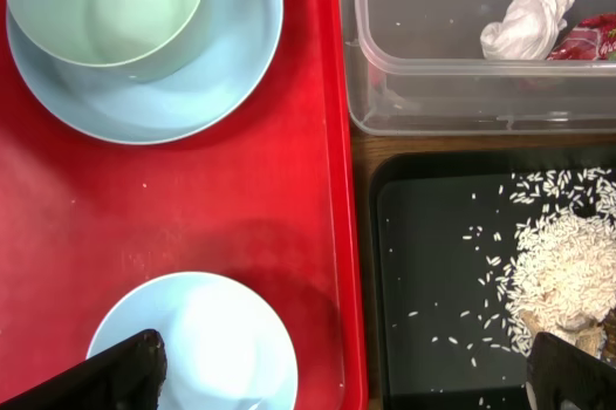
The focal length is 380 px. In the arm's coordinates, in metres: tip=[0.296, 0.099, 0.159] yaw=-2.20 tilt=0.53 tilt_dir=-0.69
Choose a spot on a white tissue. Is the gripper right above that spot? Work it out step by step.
White tissue: at (526, 28)
Where the gripper would land: (339, 285)
Error right in the image ≈ 0.120 m
Error up in the image ≈ 0.165 m
Image right, in the arm's axes = (cos(yaw), sin(yaw)) = (cos(-2.20), sin(-2.20)) = (-0.589, -0.808)
Image up, in the arm's axes = (-sin(yaw), cos(yaw)) = (0.808, -0.589)
Move = error right · image right + error up · image up = 0.120 · (-0.589, -0.808) + 0.165 · (0.808, -0.589) = (0.063, -0.194) m
Target = tip + move = (0.296, 0.099) + (0.063, -0.194) = (0.359, -0.095) m
Distance to move = √(0.063² + (-0.194)²) = 0.204 m
Lined up (within 0.02 m)? 0.204 ≥ 0.02, so no
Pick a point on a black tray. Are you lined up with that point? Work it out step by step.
Black tray: at (445, 270)
Where the gripper would land: (339, 285)
Error right in the image ≈ 0.073 m
Error up in the image ≈ 0.010 m
Image right, in the arm's axes = (cos(yaw), sin(yaw)) = (cos(-2.20), sin(-2.20)) = (-0.589, -0.808)
Image up, in the arm's axes = (-sin(yaw), cos(yaw)) = (0.808, -0.589)
Move = error right · image right + error up · image up = 0.073 · (-0.589, -0.808) + 0.010 · (0.808, -0.589) = (-0.035, -0.065) m
Target = tip + move = (0.296, 0.099) + (-0.035, -0.065) = (0.261, 0.034) m
Distance to move = √((-0.035)² + (-0.065)²) = 0.074 m
Lined up (within 0.02 m)? 0.074 ≥ 0.02, so no
